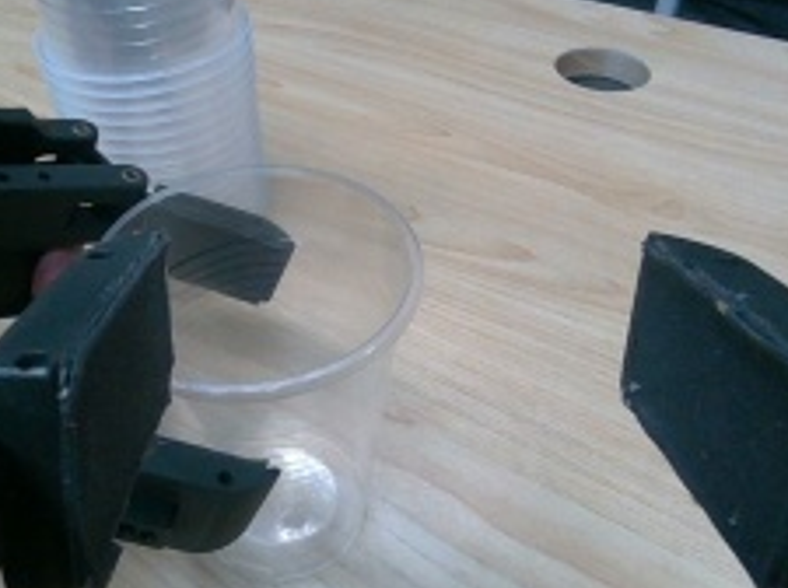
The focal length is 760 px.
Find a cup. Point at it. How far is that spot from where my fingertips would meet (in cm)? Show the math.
Where the fingertips would meet: pixel (384, 295), depth ~ 11.2 cm
Cup: pixel (285, 337), depth ~ 21.1 cm
Forward = object depth - fingertip depth = 21.1 - 11.2 = 9.9 cm
Right of the fingertips ~ -2.0 cm
Down from the fingertips ~ 1.7 cm
Distance = sqrt(forward**2 + right**2 + down**2) = sqrt(9.9**2 + (-2.0)**2 + 1.7**2) = 10.2 cm
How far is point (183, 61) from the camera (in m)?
0.23
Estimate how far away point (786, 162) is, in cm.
34.3
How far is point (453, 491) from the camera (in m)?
0.22
